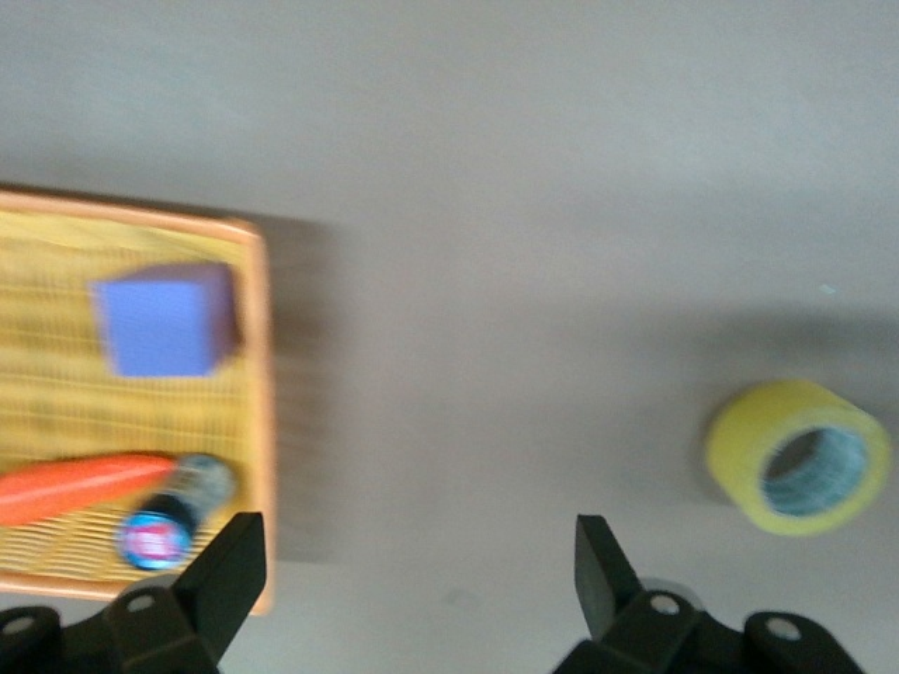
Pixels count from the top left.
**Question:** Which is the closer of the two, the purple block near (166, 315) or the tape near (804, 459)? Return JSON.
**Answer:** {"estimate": "purple block"}

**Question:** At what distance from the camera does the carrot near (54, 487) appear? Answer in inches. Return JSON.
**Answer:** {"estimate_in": 15.7}

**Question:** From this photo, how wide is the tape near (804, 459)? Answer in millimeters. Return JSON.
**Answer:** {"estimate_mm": 116}

